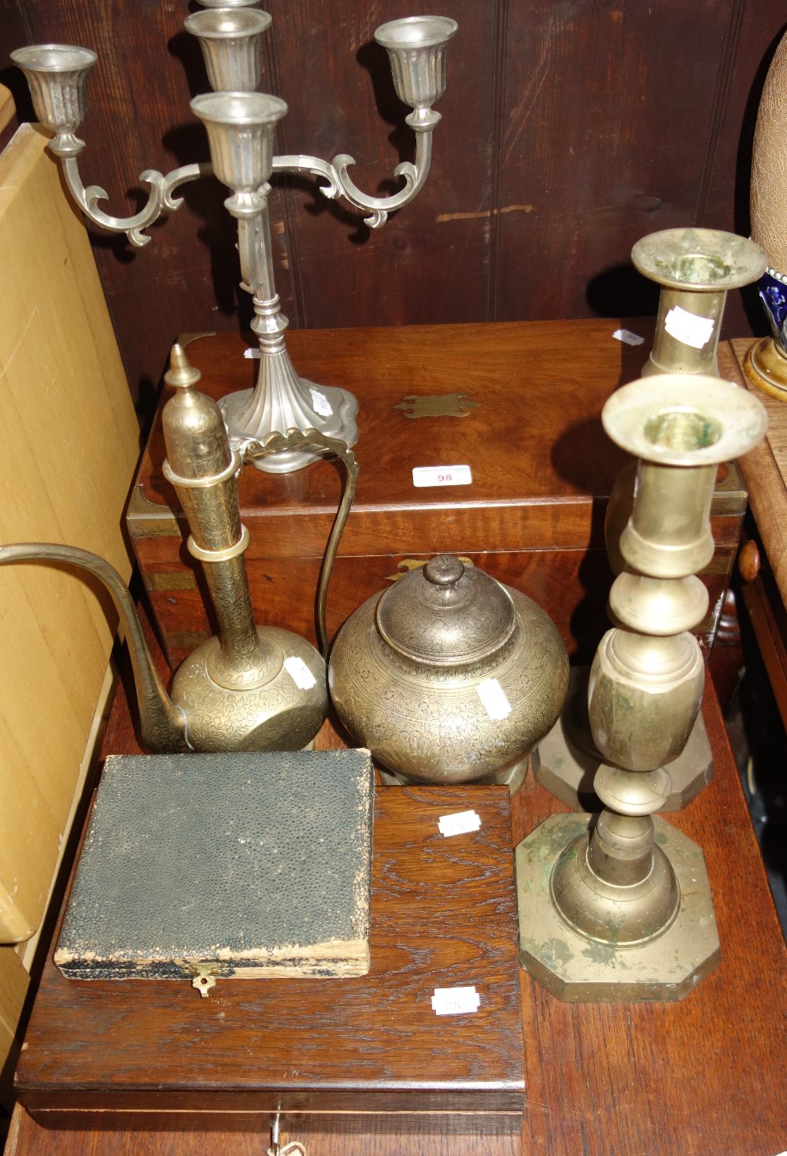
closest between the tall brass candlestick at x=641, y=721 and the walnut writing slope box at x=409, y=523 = tall brass candlestick
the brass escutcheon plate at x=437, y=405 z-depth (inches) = 39.6
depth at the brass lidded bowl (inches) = 33.3
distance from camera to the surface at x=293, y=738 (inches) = 36.0
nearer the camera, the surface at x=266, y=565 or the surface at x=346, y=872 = surface at x=346, y=872
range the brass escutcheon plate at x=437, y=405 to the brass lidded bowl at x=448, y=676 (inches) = 9.0
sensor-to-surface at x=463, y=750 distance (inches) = 33.5
